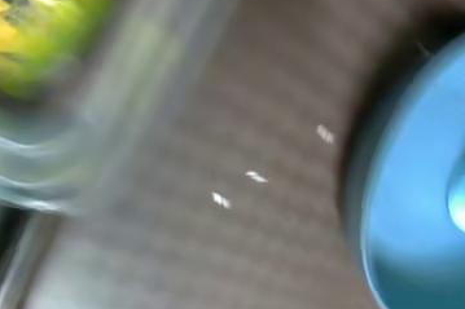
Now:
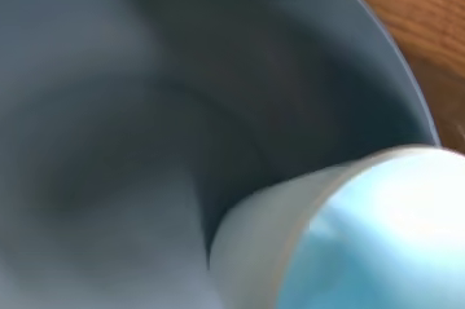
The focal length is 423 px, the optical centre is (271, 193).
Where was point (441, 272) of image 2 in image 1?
out of view
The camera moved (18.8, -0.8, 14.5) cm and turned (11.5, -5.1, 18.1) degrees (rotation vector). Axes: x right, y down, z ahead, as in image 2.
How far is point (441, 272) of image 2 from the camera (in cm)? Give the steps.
In image 1: out of view, so can't triangulate
Depth ≈ 12.0 cm
